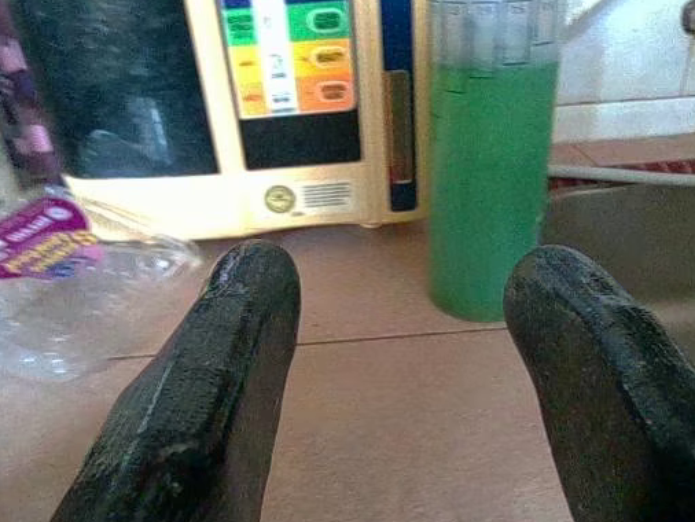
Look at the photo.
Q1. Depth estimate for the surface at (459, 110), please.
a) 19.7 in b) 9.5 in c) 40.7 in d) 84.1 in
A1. b

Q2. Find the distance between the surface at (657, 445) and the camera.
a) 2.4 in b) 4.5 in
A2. a

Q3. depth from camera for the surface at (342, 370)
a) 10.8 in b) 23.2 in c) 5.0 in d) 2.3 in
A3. a

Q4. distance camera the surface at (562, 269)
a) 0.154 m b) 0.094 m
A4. b

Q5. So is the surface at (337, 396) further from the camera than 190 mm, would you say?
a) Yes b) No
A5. a

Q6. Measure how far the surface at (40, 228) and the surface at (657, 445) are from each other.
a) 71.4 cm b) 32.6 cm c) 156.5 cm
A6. b

